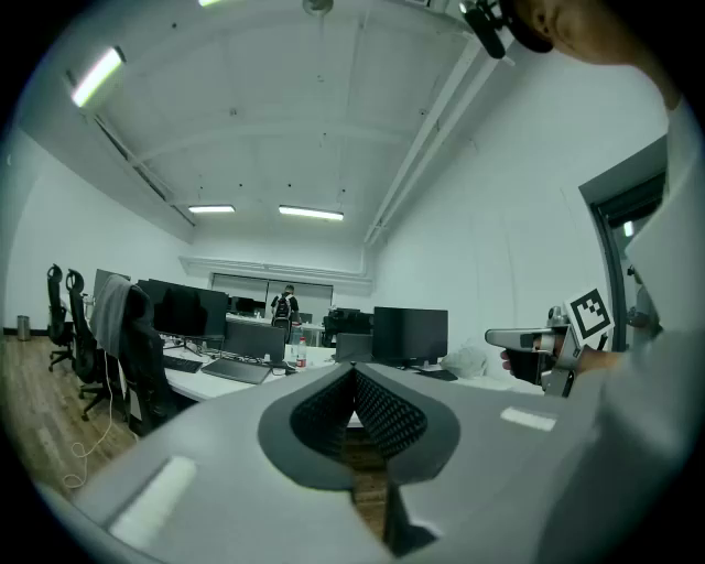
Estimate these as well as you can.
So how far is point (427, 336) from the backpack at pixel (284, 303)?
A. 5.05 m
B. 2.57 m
B
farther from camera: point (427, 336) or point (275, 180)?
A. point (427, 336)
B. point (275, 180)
B
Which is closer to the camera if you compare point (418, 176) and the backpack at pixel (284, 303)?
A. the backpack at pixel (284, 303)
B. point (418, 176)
B
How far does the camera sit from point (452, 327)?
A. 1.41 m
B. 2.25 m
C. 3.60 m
A
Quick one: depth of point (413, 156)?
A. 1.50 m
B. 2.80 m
A
